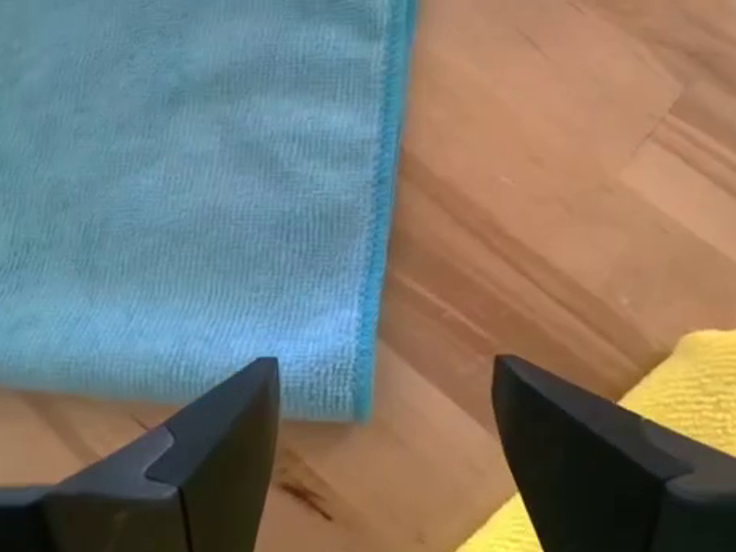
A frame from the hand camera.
- Estimate the straight-line distance from the gripper tips to the blue towel at (111,160). (Unit: cm)
- About 13.9 centimetres.
- Relative to the gripper's current aim, how far over and up or down is the yellow towel at (733,392), in cm?
- Translate 9.1 centimetres right and 1.6 centimetres down.
- How far does the hand need to go straight ahead to be even with the yellow towel at (733,392), in cm?
- Around 2.0 centimetres to go.
